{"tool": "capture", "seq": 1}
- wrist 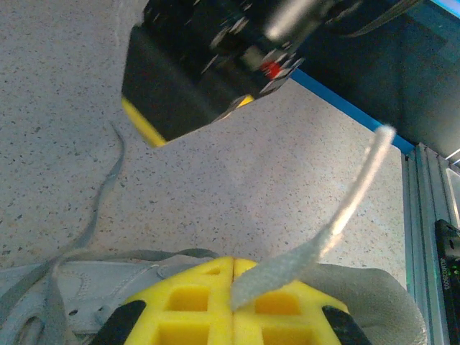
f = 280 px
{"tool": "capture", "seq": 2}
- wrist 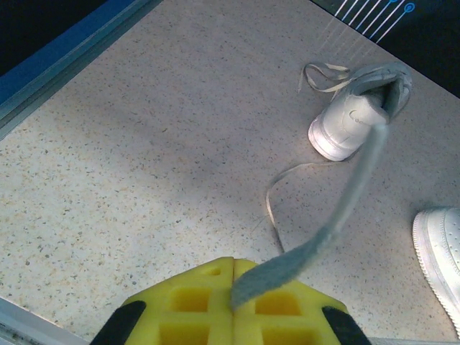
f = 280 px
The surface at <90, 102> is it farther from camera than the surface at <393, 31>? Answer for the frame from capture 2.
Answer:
No.
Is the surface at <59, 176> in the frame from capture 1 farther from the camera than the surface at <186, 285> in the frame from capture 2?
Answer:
Yes.
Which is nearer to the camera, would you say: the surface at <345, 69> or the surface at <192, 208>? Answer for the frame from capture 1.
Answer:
The surface at <192, 208>.
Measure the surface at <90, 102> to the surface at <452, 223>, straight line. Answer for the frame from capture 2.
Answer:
51.2cm.
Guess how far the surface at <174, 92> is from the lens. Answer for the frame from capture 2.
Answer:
39.0cm.
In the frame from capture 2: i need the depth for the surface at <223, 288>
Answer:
7.1cm.
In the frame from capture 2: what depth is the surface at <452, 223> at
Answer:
38.8cm.
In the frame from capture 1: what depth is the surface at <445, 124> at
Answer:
53.8cm.
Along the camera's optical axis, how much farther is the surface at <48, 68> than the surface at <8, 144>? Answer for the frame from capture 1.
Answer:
7.1cm.
